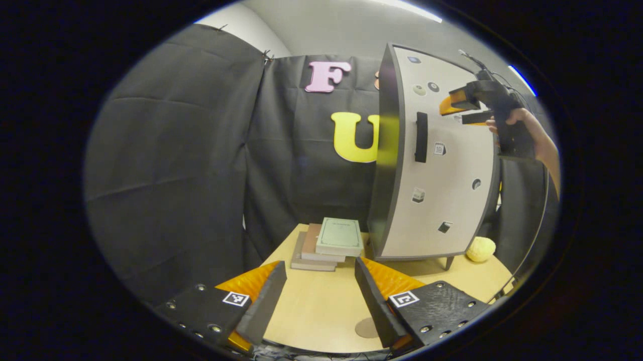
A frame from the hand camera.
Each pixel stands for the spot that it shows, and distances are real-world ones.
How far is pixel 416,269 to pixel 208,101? Around 136.5 centimetres.
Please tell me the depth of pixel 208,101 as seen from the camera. Around 57.2 centimetres.
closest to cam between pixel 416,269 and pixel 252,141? Pixel 416,269.
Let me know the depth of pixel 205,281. Around 59.4 centimetres.
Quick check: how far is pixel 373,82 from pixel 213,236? Around 147.6 centimetres.
